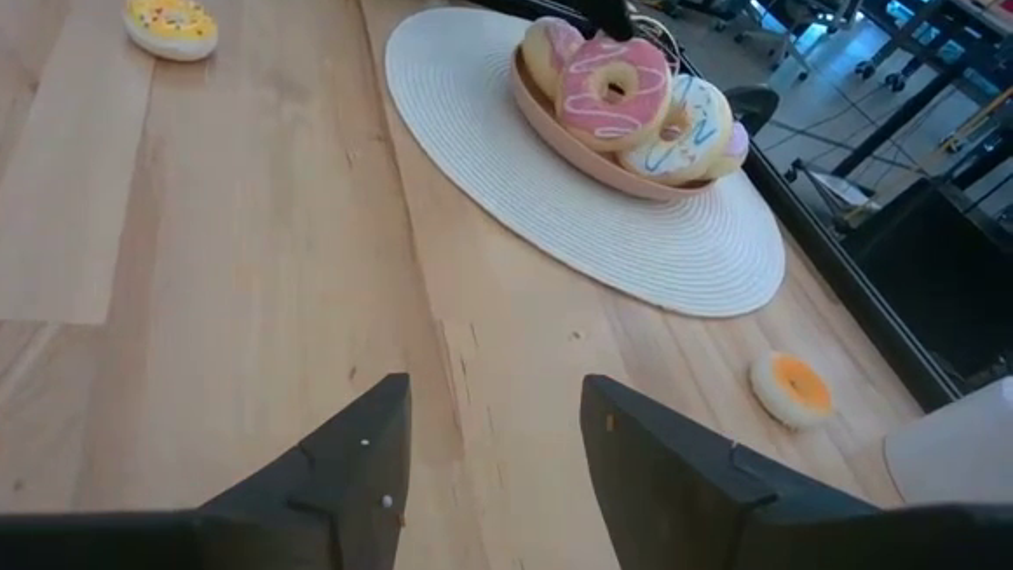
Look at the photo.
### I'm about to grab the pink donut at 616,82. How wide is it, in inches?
About 3.0 in.

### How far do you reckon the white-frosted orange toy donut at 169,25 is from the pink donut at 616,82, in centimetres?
About 29.0 cm.

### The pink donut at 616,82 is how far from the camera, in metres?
About 0.406 m.

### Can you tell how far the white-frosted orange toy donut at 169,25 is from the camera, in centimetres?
About 31.3 cm.

